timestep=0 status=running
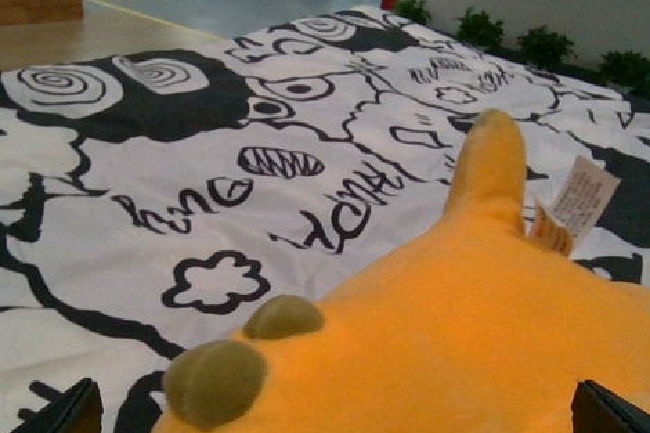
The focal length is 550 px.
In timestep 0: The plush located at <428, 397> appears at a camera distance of 13 centimetres.
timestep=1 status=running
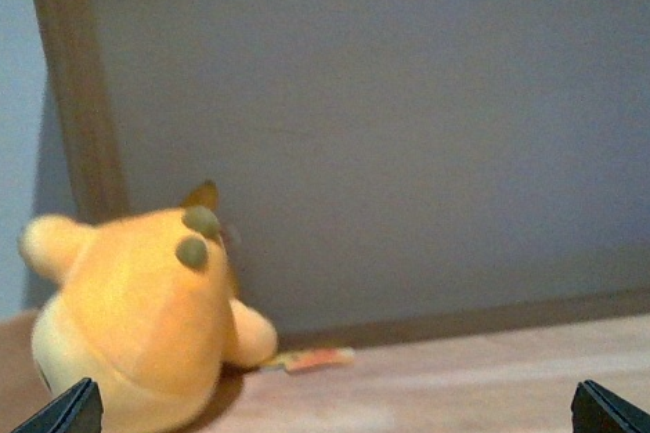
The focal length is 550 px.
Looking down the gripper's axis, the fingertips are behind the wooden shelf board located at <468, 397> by 14 centimetres.
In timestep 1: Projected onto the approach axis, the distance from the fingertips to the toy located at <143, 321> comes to 15 centimetres.
